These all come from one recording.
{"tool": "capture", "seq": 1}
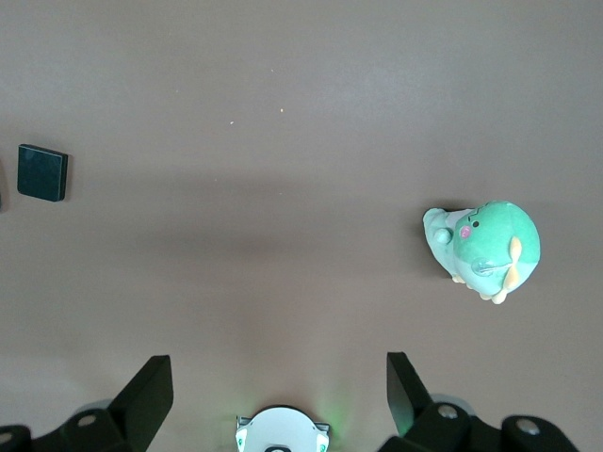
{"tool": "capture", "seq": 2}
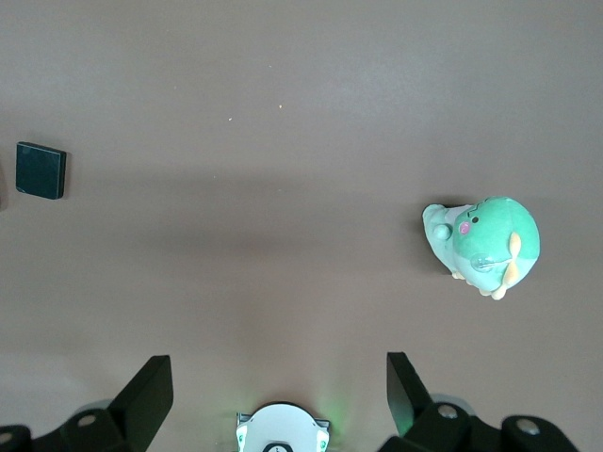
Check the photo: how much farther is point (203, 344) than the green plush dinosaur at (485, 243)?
approximately 25 centimetres
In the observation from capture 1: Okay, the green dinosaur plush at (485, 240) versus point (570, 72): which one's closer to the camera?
the green dinosaur plush at (485, 240)
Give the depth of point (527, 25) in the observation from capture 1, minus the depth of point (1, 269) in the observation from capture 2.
-14 centimetres
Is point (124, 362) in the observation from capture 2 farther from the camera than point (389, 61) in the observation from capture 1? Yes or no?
yes
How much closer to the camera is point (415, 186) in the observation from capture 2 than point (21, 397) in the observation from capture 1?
15 centimetres
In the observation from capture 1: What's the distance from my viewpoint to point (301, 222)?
approximately 62 centimetres
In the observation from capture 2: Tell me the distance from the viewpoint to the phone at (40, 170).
approximately 60 centimetres
